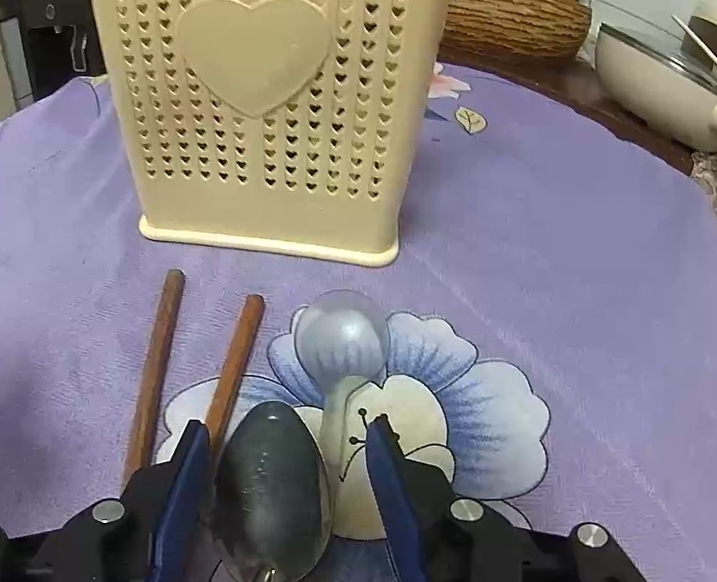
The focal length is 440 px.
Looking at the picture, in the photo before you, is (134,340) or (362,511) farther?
(134,340)

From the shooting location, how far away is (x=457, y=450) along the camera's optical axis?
0.474 feet

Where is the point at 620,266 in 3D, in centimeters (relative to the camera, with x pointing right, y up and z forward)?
(16.2, 1.7, 23.3)

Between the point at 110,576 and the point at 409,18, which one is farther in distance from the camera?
the point at 409,18

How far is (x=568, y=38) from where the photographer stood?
58.3 cm

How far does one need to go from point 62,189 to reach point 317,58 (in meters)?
0.200

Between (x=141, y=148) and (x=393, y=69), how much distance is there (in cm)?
11.4

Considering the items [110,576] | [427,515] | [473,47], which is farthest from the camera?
[473,47]

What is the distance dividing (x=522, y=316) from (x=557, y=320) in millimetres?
19

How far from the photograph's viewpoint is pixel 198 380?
0.151 m

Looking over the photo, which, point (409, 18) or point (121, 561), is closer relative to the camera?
point (121, 561)

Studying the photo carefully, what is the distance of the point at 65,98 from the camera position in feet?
1.138

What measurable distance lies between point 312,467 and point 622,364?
15.4 cm

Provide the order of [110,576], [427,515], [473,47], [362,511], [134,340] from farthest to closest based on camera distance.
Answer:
[473,47] > [134,340] > [362,511] > [427,515] > [110,576]

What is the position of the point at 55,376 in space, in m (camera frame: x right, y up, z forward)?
(-0.119, -0.033, 0.141)

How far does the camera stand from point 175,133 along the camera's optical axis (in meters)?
0.168

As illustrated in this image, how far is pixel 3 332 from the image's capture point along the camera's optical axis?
0.150 meters

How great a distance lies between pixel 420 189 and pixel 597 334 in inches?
5.36

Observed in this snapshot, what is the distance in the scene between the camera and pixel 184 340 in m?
0.164

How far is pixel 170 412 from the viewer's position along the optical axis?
0.140m

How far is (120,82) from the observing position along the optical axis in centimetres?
14.7

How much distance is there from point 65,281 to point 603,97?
0.779m

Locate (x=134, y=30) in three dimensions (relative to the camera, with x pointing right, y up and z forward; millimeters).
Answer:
(-81, 103, 130)
